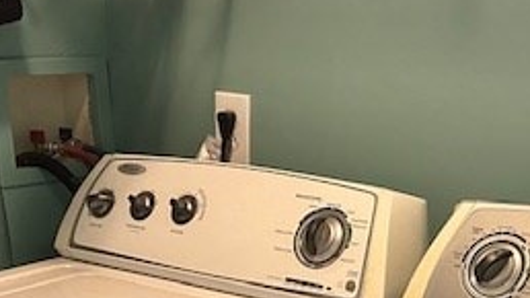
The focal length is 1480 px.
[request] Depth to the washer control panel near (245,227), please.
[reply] Approximately 2.50 metres.
